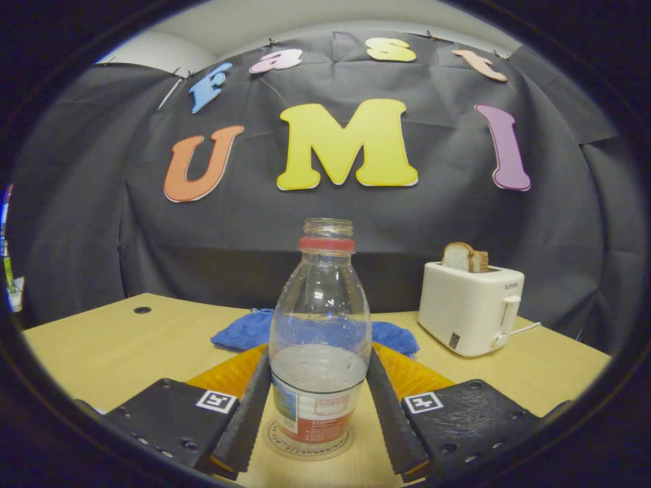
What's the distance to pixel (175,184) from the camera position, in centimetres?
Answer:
About 64.9 centimetres
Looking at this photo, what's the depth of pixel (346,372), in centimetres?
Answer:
About 9.3 centimetres
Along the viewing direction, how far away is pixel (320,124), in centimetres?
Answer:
About 53.3 centimetres
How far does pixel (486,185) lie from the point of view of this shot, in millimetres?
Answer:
About 422 millimetres
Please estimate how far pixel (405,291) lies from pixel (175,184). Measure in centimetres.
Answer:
About 87.4 centimetres
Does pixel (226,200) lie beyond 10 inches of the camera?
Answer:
Yes
